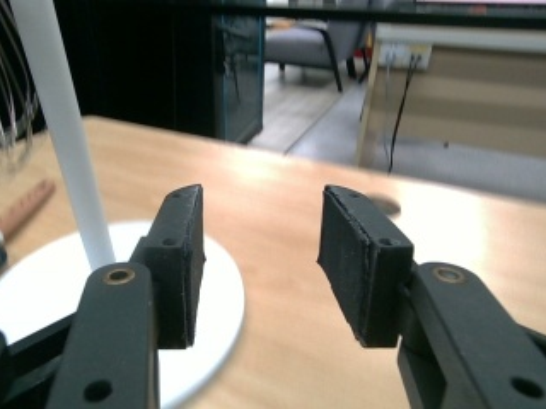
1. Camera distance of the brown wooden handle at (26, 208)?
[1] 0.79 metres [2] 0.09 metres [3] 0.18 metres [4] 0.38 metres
4
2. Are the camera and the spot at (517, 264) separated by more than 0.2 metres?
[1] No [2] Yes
2
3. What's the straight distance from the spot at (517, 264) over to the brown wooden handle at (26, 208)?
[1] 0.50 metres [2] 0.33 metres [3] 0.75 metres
1
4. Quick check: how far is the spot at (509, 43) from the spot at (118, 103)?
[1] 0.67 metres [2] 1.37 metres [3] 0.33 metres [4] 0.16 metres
2
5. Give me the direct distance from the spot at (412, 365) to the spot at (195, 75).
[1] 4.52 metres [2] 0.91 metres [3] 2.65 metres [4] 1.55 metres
4
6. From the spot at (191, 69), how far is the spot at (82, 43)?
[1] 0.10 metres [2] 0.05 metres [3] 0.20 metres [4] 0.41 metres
4
